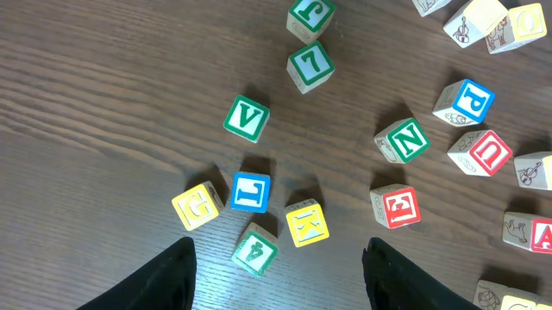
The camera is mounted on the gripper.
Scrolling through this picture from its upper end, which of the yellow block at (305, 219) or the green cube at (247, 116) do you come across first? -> the green cube
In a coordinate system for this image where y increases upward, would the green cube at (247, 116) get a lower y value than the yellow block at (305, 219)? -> no
